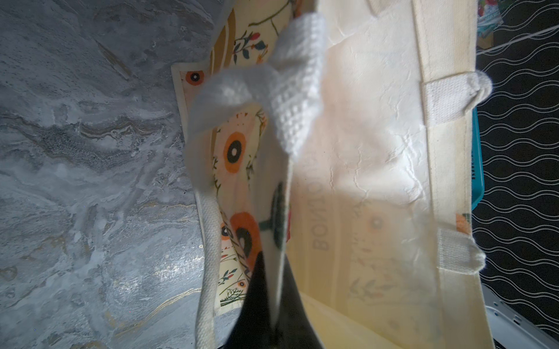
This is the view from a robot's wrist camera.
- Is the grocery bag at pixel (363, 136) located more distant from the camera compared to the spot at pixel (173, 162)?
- no
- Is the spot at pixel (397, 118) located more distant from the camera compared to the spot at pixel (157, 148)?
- no
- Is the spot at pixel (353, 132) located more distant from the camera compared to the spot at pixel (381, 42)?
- yes
